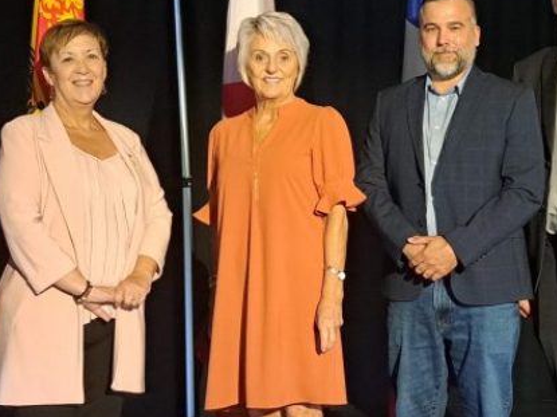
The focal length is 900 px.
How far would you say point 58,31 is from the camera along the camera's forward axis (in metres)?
2.44

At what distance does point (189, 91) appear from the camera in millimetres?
4611

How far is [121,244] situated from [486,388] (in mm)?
1049

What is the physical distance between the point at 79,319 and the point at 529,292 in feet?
4.01

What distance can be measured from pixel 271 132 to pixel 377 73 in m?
2.47

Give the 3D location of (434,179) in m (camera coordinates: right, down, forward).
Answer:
(0.42, -0.08, 2.49)

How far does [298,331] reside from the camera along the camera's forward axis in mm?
2506

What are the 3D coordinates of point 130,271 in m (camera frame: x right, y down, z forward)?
(-0.41, 0.17, 2.46)

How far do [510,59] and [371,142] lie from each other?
110 inches

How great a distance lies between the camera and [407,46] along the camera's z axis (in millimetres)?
3789

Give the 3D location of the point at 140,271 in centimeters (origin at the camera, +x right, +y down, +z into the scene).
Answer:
(-38, 17, 246)

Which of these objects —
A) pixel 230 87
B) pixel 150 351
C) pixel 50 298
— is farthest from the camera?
pixel 150 351

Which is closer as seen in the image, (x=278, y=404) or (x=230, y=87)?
(x=278, y=404)

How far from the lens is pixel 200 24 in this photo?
460 centimetres

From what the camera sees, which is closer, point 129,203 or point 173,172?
point 129,203

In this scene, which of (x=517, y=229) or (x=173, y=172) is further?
(x=173, y=172)

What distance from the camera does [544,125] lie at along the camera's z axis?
9.10 feet

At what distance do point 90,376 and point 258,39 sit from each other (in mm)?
1044

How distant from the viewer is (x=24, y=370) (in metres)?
2.27

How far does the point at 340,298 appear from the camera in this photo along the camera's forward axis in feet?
8.28

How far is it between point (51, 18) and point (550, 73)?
6.48ft

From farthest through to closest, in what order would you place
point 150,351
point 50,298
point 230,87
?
point 150,351, point 230,87, point 50,298

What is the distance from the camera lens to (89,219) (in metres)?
2.37
